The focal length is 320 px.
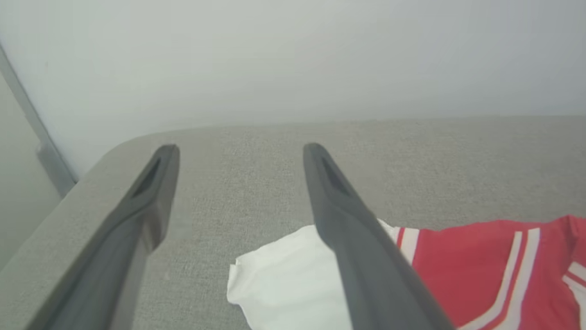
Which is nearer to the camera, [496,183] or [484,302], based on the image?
[484,302]

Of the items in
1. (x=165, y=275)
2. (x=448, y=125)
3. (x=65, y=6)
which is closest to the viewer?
(x=165, y=275)

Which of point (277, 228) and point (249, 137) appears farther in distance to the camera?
point (249, 137)

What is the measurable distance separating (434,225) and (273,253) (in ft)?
0.48

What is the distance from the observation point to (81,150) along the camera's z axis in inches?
30.13

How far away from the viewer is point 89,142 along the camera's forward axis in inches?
29.38

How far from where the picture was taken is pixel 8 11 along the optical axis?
0.53 m

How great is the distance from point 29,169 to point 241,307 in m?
0.75

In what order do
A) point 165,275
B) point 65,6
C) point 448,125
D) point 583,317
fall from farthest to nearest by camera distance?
point 65,6, point 448,125, point 165,275, point 583,317

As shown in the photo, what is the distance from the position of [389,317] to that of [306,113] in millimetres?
616

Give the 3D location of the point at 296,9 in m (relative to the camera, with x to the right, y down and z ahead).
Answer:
(0.006, -0.273, 0.533)

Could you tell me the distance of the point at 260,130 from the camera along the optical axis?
18.64 inches

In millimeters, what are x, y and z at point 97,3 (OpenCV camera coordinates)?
(-372, -308, 524)

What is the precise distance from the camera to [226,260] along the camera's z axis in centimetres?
28.4

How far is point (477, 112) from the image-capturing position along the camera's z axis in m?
0.65

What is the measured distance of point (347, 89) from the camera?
627mm

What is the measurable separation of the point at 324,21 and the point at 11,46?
67.2 cm

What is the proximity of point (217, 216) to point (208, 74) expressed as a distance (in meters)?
0.39

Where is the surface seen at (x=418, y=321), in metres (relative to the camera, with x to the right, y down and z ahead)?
(0.021, 0.027, 0.058)

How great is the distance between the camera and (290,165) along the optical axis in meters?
0.39

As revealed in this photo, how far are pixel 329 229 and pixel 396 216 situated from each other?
9.61 inches

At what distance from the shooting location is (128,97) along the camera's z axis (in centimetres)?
65.6

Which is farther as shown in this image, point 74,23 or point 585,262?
point 74,23
